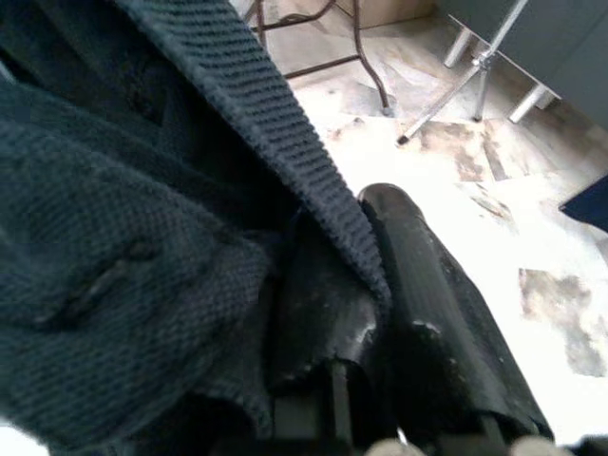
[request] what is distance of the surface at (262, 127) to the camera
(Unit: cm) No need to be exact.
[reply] roughly 6 centimeters
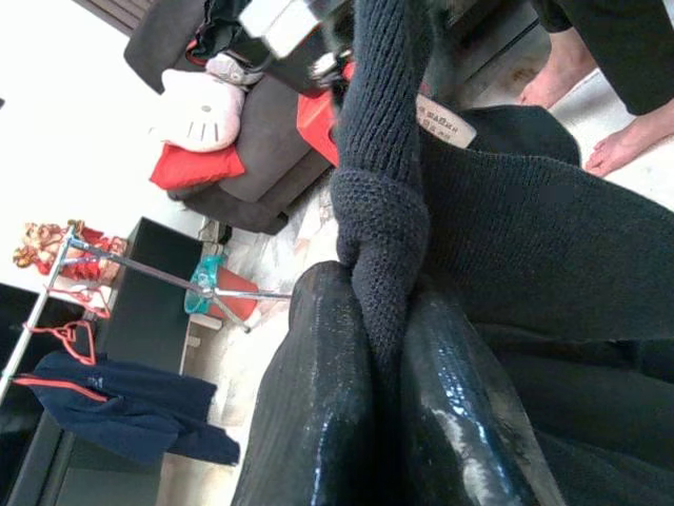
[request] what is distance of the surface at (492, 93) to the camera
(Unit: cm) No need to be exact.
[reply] roughly 114 centimeters
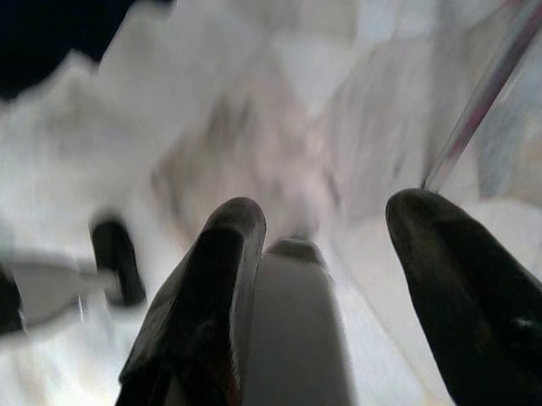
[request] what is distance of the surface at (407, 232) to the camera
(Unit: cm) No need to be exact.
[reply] roughly 9 centimeters
